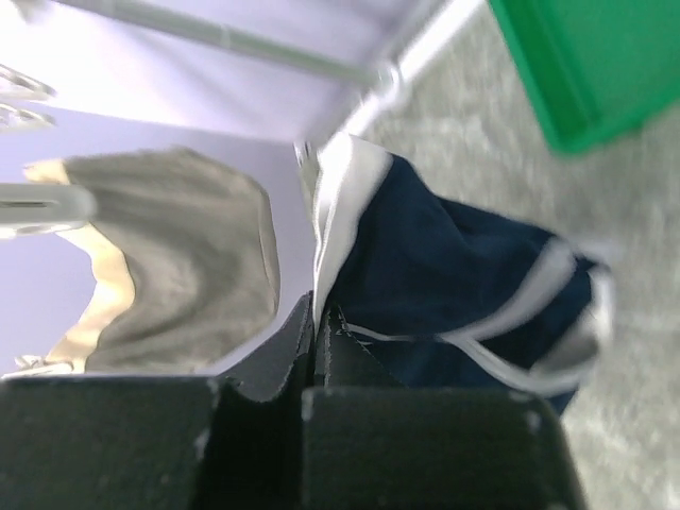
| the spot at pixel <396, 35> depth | 0.594 meters |
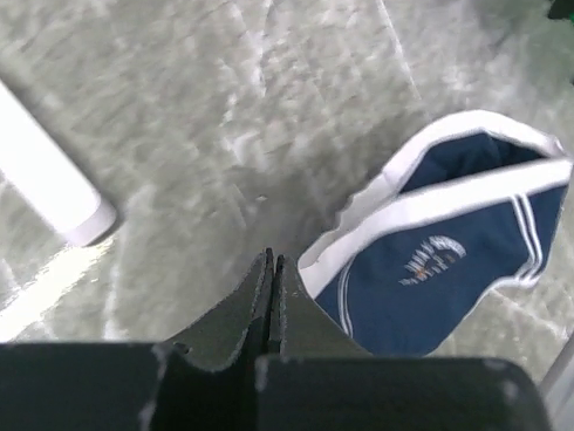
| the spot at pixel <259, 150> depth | 0.299 meters |
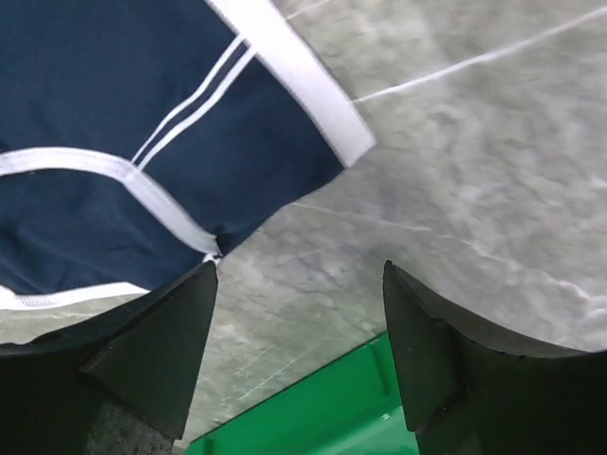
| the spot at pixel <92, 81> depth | 0.143 meters |
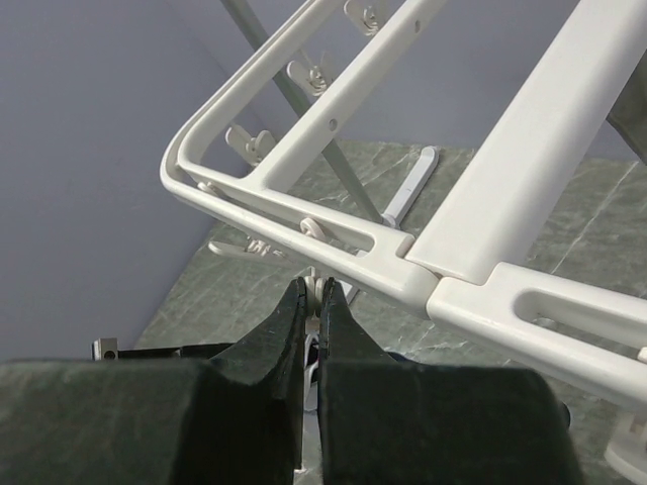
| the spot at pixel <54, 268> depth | 0.732 meters |
